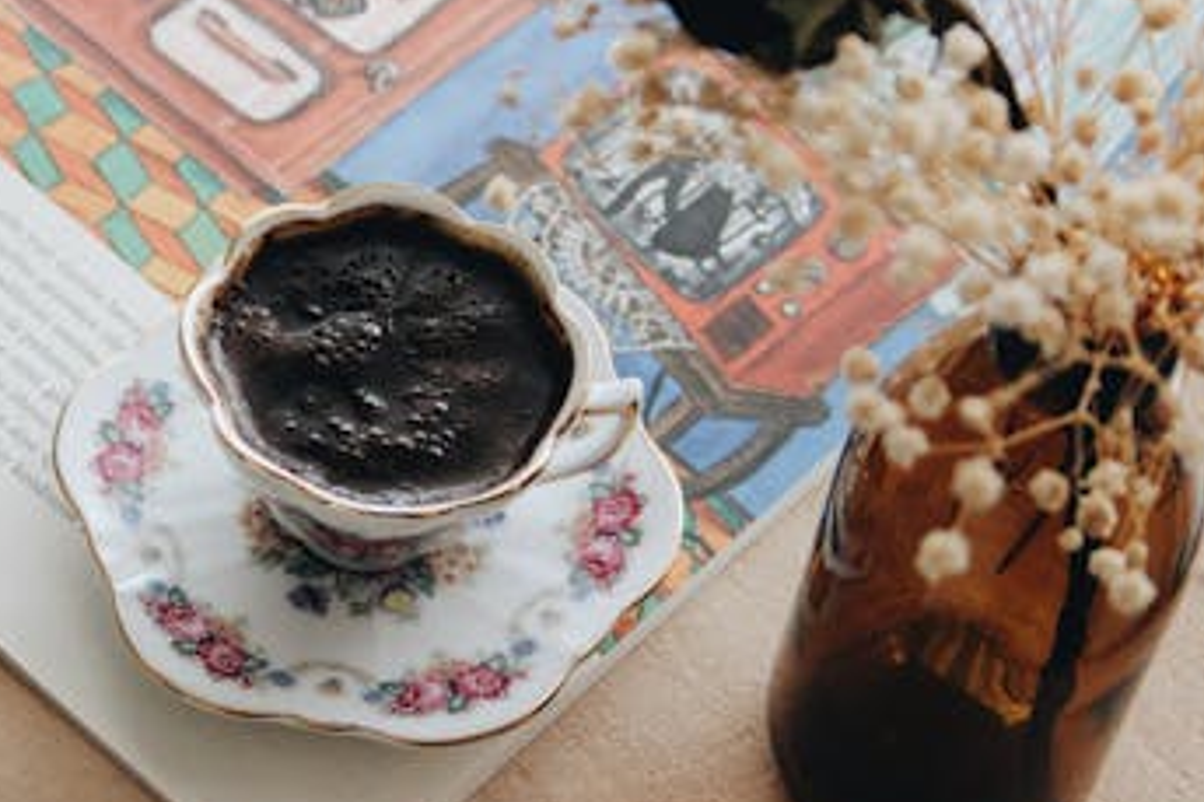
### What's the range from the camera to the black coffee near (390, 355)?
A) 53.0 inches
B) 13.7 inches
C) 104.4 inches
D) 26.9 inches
D) 26.9 inches

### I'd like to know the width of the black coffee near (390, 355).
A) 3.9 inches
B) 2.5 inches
B) 2.5 inches

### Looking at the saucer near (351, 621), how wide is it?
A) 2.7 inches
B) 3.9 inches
B) 3.9 inches

